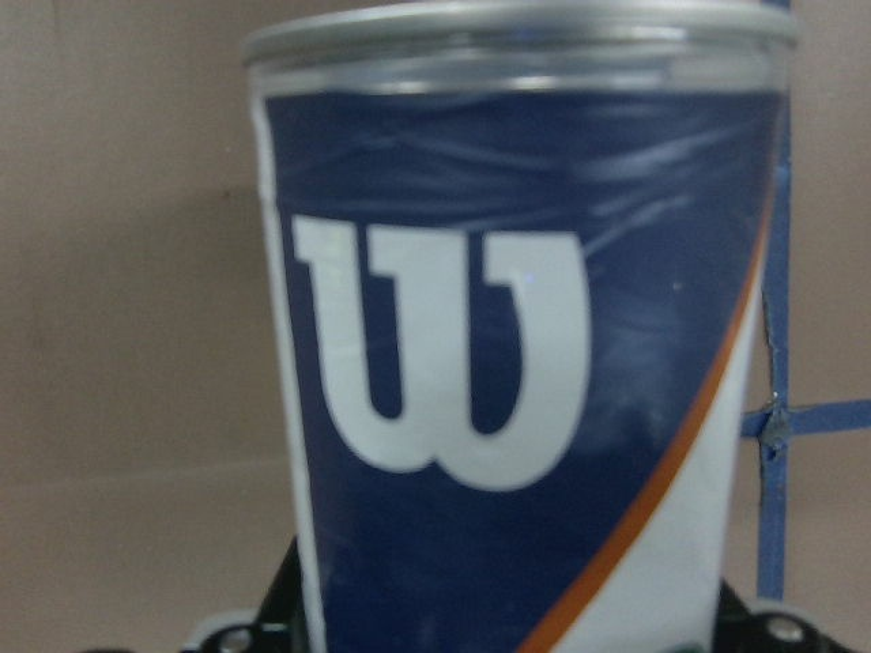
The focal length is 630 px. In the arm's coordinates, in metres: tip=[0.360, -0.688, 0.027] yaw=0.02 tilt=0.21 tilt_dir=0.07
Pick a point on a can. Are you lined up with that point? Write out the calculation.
Can: at (515, 193)
Going straight down, the gripper lands at: (460, 517)
Gap right in the picture ≈ -0.005 m, ignoring height (the point only appears right of the landing spot because of the viewpoint)
Gap up in the picture ≈ 0.087 m
Picture right, in the arm's axes = (cos(yaw), sin(yaw)) = (cos(0.02), sin(0.02)) = (1.000, 0.020)
Picture up, in the arm's axes = (-sin(yaw), cos(yaw)) = (-0.020, 1.000)
Move = gap right × picture right + gap up × picture up = -0.005 × (1.000, 0.020) + 0.087 × (-0.020, 1.000) = (-0.007, 0.087) m
Target = tip + move = (0.360, -0.688) + (-0.007, 0.087) = (0.353, -0.601) m
Distance to move = √((-0.007)² + 0.087²) = 0.087 m
Lined up (within 0.02 m)? 0.087 ≥ 0.02, so no
